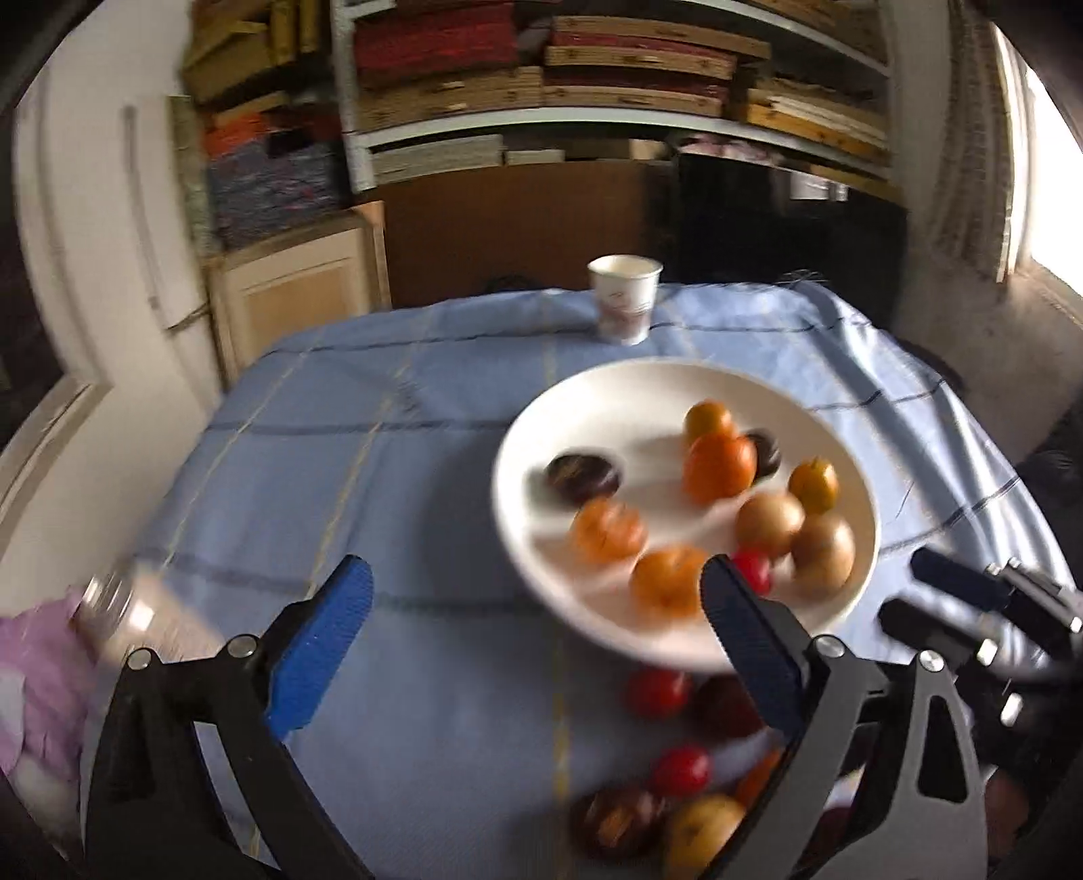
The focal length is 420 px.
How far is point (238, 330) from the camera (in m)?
1.105
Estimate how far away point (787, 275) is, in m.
1.073
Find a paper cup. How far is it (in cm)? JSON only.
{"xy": [626, 282], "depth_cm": 38.5}
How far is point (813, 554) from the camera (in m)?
0.177
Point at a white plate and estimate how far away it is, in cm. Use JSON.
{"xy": [626, 411], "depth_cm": 32.6}
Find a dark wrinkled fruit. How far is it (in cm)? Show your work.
Position in the image: (581, 478)
Edge pixels: (552, 487), (615, 465)
Apparent span = √((615 - 552)² + (487 - 465)²) = 67 px
Actual span ≈ 4.2 cm
Distance from the camera = focal length · actual span / apparent span = 420 · 4.2 / 67 = 26.3 cm
